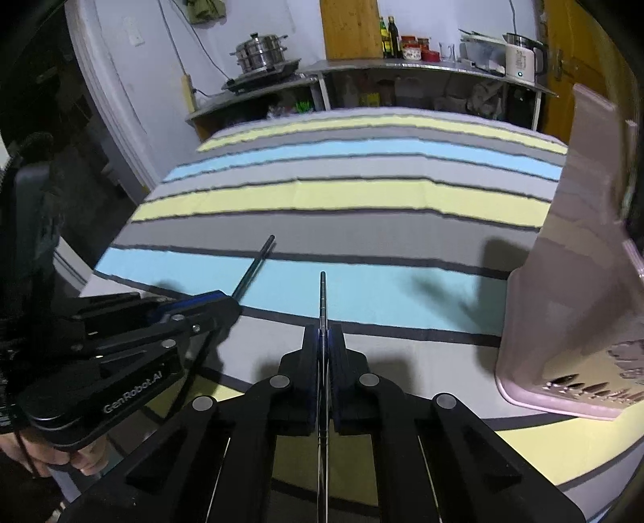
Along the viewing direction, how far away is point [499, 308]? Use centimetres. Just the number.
12.9

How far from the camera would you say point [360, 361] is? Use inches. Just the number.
3.6

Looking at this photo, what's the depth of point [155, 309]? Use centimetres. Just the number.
13.0

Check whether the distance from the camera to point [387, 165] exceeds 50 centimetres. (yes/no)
no

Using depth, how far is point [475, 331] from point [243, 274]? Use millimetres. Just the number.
172

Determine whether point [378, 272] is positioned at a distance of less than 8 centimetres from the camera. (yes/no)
no

